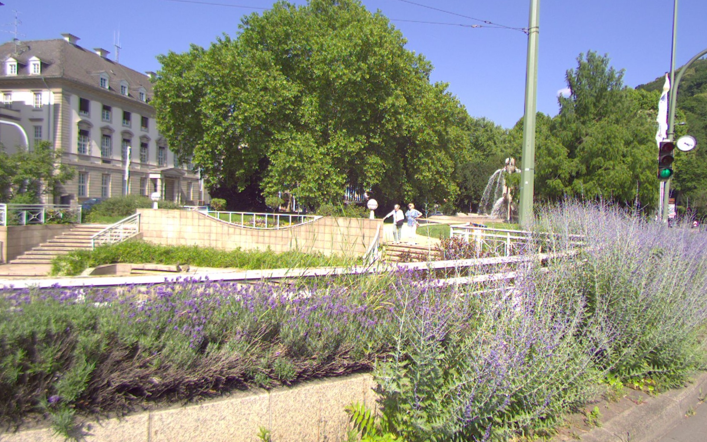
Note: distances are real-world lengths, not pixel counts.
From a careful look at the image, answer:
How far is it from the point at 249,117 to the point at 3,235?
15.7m

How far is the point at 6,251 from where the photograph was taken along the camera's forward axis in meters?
17.9

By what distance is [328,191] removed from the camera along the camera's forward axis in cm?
3127

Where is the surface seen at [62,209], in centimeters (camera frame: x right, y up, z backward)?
(-1406, 54, -2053)

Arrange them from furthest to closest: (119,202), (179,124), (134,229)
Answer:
(179,124) → (119,202) → (134,229)

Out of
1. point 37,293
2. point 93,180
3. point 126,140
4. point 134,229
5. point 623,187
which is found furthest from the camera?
point 126,140

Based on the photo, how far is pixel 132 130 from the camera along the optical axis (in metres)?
57.3

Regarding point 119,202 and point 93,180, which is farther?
point 93,180

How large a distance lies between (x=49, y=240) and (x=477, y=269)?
21823 mm

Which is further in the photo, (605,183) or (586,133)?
(586,133)

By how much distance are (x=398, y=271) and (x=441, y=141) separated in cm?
3139

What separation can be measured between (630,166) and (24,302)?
4152 cm

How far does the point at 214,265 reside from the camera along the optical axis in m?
17.4

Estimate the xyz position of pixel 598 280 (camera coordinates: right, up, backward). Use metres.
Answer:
(2.13, -0.50, -3.64)

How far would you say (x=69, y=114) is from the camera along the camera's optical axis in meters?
47.8

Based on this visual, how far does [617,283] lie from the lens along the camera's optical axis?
3378mm

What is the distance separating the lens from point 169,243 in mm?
18935

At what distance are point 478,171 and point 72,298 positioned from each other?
6730 cm

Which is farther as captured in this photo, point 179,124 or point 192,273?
point 179,124

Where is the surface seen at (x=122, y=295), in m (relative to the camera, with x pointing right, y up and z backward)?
(-9.62, -3.00, -17.77)

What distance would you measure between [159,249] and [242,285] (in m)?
4.62

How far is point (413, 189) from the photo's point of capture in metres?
39.1

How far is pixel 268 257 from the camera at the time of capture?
17.1 meters
